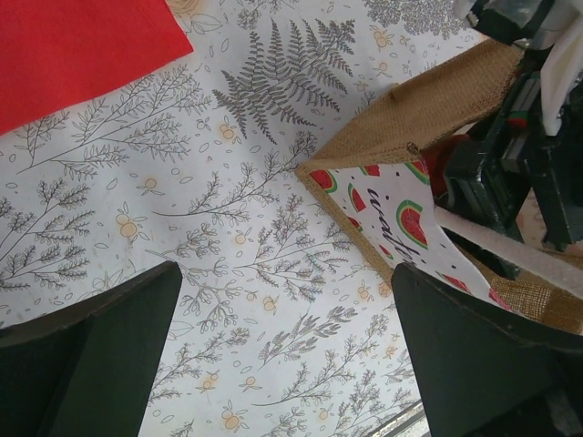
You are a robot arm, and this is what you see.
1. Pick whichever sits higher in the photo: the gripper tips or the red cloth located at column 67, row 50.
The red cloth located at column 67, row 50 is higher in the photo.
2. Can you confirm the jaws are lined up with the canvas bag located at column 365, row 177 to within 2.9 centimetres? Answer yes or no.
No
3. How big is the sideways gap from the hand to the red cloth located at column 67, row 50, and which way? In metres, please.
That's 0.164 metres left.
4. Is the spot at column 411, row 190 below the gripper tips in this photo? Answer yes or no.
No.
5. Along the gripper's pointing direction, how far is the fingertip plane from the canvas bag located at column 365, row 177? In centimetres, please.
9.7 centimetres.
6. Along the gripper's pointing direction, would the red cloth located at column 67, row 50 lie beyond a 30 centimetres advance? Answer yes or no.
No
